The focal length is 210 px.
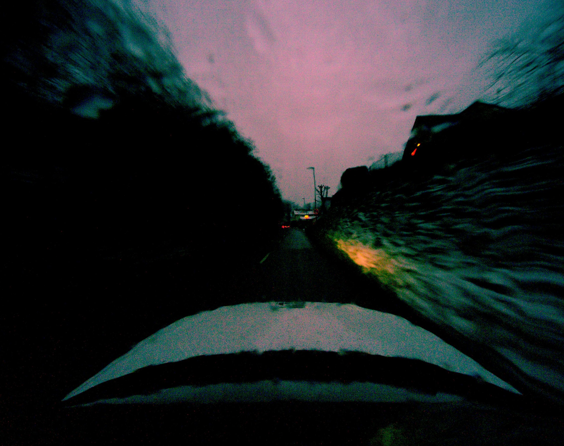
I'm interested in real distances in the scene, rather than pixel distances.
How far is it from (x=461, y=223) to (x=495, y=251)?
113 centimetres

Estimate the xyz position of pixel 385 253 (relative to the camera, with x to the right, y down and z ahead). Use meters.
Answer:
(2.47, 0.78, 5.27)

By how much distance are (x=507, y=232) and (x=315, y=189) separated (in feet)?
67.9

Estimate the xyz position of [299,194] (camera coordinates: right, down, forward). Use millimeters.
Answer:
(1475, -3001, 23799)

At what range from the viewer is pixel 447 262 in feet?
11.7

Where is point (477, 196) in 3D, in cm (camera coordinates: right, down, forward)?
(379, -49, 418)

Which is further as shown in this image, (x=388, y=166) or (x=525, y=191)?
(x=388, y=166)

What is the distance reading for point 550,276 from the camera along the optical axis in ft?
7.60

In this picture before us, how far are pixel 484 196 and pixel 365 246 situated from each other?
2935 millimetres

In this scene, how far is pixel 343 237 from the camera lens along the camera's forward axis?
345 inches

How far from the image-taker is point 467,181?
15.5ft

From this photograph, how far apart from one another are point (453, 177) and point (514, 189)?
1798 millimetres

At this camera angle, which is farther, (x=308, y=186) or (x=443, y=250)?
(x=308, y=186)

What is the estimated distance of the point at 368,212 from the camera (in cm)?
871

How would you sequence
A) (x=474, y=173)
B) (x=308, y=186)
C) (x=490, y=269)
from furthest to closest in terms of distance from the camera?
(x=308, y=186), (x=474, y=173), (x=490, y=269)

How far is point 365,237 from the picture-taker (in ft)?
22.7

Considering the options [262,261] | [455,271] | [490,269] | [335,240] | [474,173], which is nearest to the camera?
[490,269]

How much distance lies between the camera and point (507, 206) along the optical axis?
11.5ft

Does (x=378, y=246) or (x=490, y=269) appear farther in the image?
(x=378, y=246)

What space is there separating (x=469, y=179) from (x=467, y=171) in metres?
0.37

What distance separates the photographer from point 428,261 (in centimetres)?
388

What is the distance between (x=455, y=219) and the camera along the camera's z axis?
4.29m

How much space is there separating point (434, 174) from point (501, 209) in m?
2.92
